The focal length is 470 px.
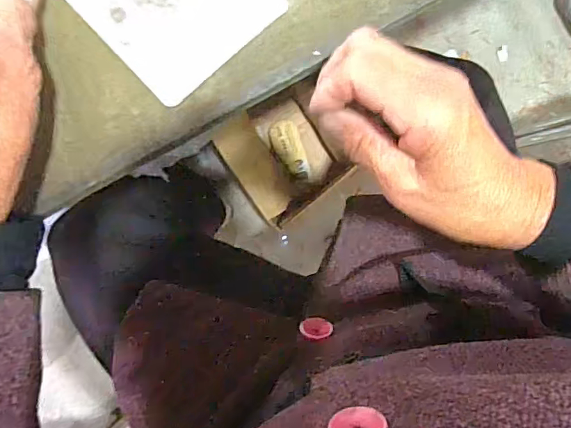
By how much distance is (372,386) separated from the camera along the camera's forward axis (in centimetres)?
22.5

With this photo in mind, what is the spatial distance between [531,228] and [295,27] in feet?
0.609

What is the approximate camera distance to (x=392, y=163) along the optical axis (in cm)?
23.7

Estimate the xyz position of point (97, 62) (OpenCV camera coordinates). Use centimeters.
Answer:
(-10.6, -9.0, 29.9)

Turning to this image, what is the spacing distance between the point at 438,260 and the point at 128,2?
296 millimetres

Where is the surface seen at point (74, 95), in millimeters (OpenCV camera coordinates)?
(-120, -71, 304)

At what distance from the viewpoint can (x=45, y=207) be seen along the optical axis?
304mm

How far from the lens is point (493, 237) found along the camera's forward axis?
234 millimetres

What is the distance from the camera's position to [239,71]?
0.968 feet

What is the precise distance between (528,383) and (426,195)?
0.096 metres

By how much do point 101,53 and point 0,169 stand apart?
0.095 meters

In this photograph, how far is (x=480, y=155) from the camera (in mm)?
219

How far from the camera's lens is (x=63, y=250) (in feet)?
1.786

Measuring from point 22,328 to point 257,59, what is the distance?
190 mm

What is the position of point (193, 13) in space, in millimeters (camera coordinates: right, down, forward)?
(-52, -122, 295)

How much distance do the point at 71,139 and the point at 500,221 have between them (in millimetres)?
251

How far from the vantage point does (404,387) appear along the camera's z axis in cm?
21.7

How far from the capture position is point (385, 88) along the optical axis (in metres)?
0.213
